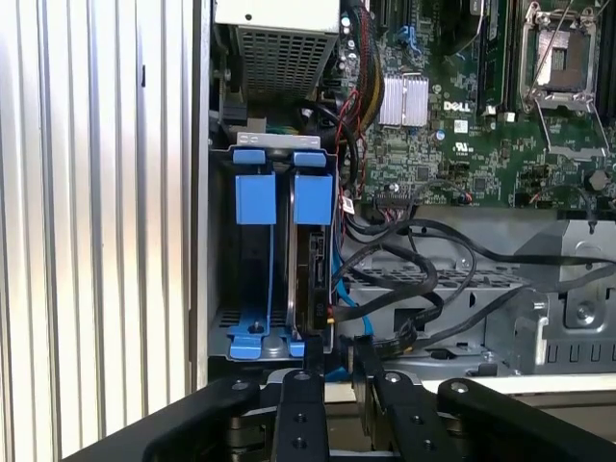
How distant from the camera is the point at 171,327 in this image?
0.336 meters

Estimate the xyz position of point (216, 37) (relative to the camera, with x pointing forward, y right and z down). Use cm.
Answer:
(19.6, -4.7, -10.3)

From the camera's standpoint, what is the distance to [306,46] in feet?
0.673

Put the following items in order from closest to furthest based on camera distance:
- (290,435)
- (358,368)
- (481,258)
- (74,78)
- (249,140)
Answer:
(290,435)
(358,368)
(249,140)
(74,78)
(481,258)

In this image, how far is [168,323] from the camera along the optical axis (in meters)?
0.335

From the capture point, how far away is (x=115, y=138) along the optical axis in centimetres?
32.4

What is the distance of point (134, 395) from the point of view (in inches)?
13.10

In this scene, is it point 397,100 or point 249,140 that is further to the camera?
point 397,100

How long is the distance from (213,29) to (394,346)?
0.219 m

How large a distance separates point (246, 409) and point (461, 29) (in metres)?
0.310

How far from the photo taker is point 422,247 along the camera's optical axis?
0.373 m

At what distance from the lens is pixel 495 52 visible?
333 millimetres

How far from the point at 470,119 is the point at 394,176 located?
92mm

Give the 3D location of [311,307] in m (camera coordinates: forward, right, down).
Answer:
(0.211, 0.002, 0.040)

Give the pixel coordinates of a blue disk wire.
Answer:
(339, 290)

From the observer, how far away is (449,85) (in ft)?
1.152

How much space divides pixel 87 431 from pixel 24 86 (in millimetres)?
297

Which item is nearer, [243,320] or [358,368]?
[358,368]
